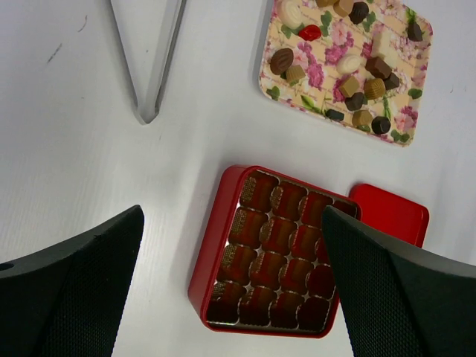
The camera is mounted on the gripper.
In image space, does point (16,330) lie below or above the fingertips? Below
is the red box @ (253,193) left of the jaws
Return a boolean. False
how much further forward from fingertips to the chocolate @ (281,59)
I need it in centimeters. 26.6 cm
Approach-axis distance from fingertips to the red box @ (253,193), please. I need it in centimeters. 11.9 cm
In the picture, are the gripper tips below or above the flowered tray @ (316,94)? Below
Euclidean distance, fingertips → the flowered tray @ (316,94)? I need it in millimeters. 312 mm
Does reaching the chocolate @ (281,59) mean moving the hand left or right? Right
